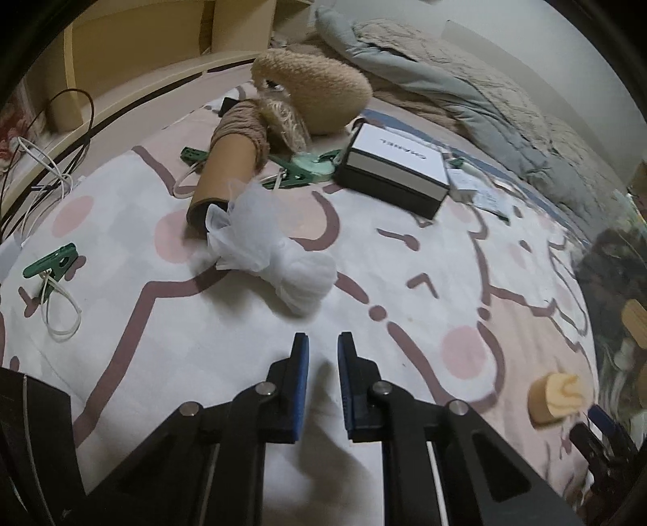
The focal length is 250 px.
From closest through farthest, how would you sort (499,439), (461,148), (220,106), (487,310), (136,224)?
(499,439) < (136,224) < (487,310) < (220,106) < (461,148)

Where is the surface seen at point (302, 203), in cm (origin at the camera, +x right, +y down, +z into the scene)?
(-1.9, -5.4, 22.0)

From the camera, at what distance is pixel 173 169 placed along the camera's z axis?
0.196m

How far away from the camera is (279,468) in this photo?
0.297ft

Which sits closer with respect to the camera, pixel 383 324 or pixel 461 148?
pixel 383 324

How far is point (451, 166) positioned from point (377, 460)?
0.371m

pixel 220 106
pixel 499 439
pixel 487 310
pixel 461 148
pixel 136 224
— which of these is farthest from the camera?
pixel 461 148

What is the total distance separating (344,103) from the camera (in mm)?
243

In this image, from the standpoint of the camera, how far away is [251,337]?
13.4 centimetres

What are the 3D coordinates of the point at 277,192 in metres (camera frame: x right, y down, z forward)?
(-0.041, -0.065, 0.219)

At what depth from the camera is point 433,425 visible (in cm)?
6.1

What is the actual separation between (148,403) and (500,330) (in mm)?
263

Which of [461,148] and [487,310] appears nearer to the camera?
[487,310]

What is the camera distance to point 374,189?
251 millimetres

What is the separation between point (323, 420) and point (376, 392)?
0.061m

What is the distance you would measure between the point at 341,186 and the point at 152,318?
213 millimetres

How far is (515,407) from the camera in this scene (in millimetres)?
130

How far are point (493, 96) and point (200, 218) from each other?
30.61 inches

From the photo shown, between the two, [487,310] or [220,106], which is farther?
[220,106]

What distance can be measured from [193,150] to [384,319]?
23.3 centimetres

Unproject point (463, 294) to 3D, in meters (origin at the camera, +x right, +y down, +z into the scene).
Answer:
(0.124, 0.026, 0.193)

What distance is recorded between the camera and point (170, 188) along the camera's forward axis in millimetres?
182

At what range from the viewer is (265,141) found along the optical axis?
21.1cm
